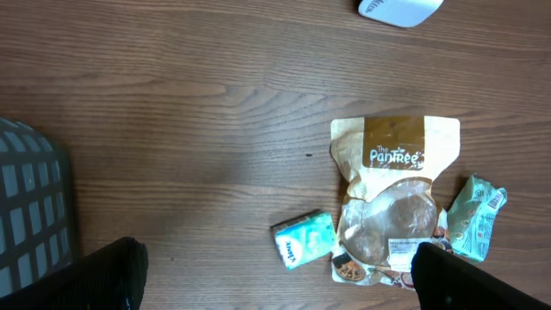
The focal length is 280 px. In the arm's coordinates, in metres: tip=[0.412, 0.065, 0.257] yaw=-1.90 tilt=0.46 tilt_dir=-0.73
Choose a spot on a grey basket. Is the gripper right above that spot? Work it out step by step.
Grey basket: at (37, 212)
Spot straight below the gripper: (237, 175)
Gap right in the picture ≈ -0.175 m
Gap up in the picture ≈ -0.021 m
Picture right, in the arm's axes = (cos(yaw), sin(yaw)) = (cos(-1.90), sin(-1.90)) = (-0.323, -0.946)
Picture up, in the arm's axes = (-sin(yaw), cos(yaw)) = (0.946, -0.323)
Move = gap right × picture right + gap up × picture up = -0.175 × (-0.323, -0.946) + (-0.021) × (0.946, -0.323) = (0.037, 0.172) m
New position = tip + move = (0.412, 0.065) + (0.037, 0.172) = (0.449, 0.237) m
Length of the move = √(0.037² + 0.172²) = 0.176 m
Lined up (within 0.02 m)? 0.176 ≥ 0.02, so no
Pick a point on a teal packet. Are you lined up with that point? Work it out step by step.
Teal packet: at (479, 202)
Spot straight below the gripper: (237, 175)
Gap right in the picture ≈ 0.338 m
Gap up in the picture ≈ -0.042 m
Picture right, in the arm's axes = (cos(yaw), sin(yaw)) = (cos(-1.90), sin(-1.90)) = (-0.323, -0.946)
Picture up, in the arm's axes = (-sin(yaw), cos(yaw)) = (0.946, -0.323)
Move = gap right × picture right + gap up × picture up = 0.338 × (-0.323, -0.946) + (-0.042) × (0.946, -0.323) = (-0.149, -0.306) m
New position = tip + move = (0.412, 0.065) + (-0.149, -0.306) = (0.263, -0.241) m
Length of the move = √((-0.149)² + (-0.306)²) = 0.340 m
Lined up (within 0.02 m)? 0.340 ≥ 0.02, so no
